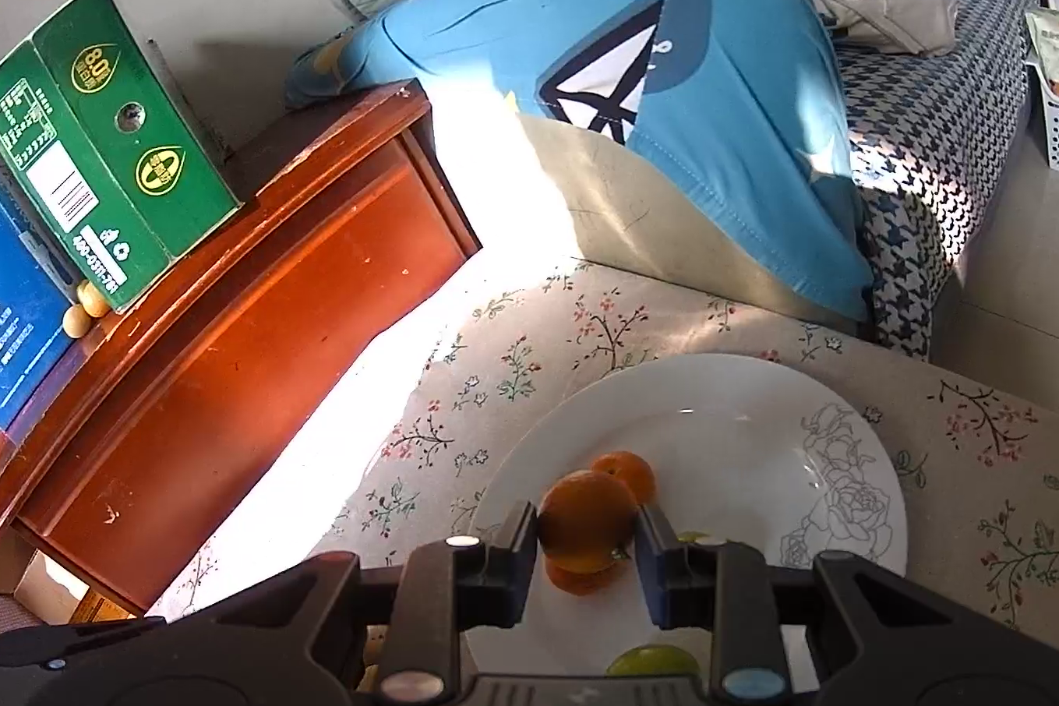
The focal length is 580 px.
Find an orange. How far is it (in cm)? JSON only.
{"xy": [587, 511], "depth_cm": 14.0}
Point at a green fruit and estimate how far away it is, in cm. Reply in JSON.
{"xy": [652, 659], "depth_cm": 19.5}
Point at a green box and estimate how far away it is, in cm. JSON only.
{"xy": [103, 195], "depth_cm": 25.4}
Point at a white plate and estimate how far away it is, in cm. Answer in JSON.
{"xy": [756, 455], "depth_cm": 26.1}
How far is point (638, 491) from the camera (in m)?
0.255
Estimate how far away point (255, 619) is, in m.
0.070
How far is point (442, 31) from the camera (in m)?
0.319
